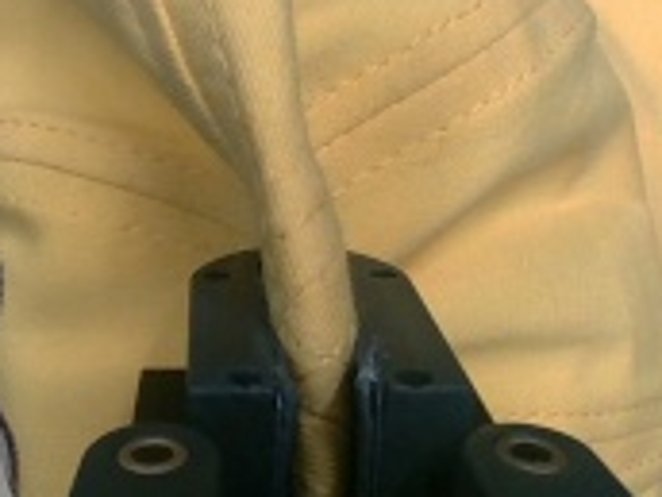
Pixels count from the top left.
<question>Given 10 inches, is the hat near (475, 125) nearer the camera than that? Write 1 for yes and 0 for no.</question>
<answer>1</answer>
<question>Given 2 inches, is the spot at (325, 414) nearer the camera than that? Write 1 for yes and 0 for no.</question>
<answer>0</answer>
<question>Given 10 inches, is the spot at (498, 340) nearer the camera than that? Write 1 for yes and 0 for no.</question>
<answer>1</answer>
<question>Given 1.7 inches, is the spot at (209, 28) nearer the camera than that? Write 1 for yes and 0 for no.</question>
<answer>0</answer>
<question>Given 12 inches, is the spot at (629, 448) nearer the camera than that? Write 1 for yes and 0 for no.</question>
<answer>1</answer>
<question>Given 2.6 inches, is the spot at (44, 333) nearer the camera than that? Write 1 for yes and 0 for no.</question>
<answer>0</answer>
